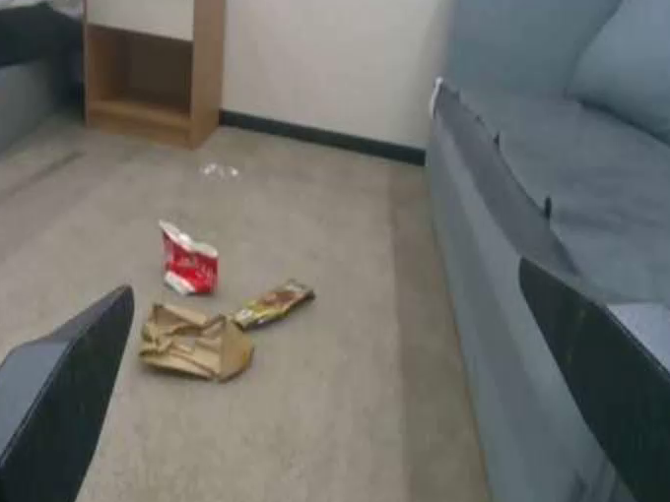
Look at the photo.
<question>For the spot at [235, 452] and the spot at [45, 134], whose distance to the camera is larger?</question>
<answer>Farther: the spot at [45, 134]</answer>
<question>I'd like to know the distance between the spot at [235, 452] and the spot at [121, 140].</question>
<answer>It comes to 120.7 centimetres.</answer>
<question>depth of the spot at [652, 156]</question>
<answer>Estimated at 94.6 centimetres.</answer>
<question>Guess how far the spot at [305, 297] is from the lens.</question>
<answer>Its depth is about 98.8 centimetres.</answer>
<question>Report the depth value at the spot at [121, 140].</question>
<answer>About 158.3 centimetres.</answer>
